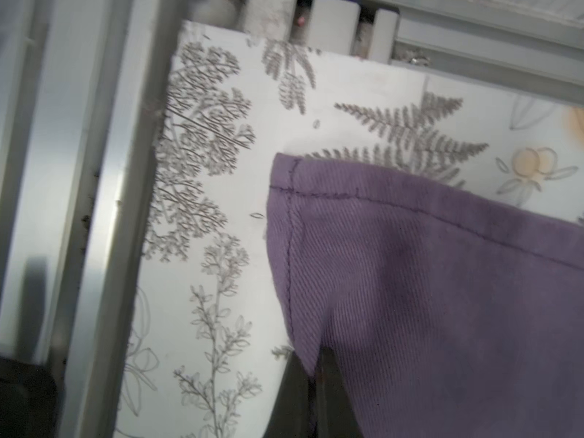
1. Depth estimate for point [414, 284], please. I need it in cm. Leave out the unit.
9.3
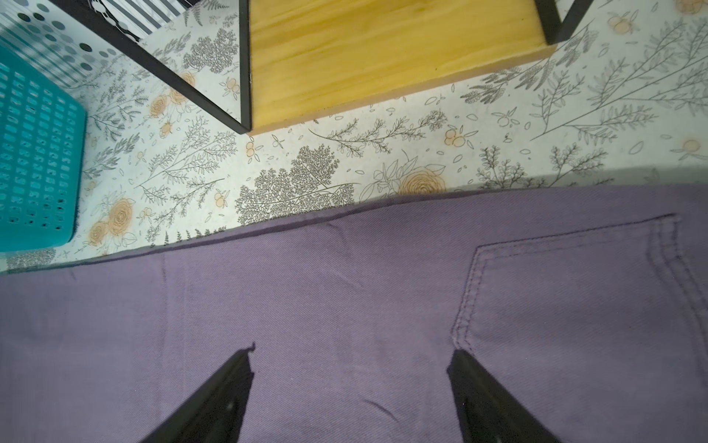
2. Depth estimate for the wooden shelf at [382, 57], please. I need it in cm. Leave out the unit.
23.3
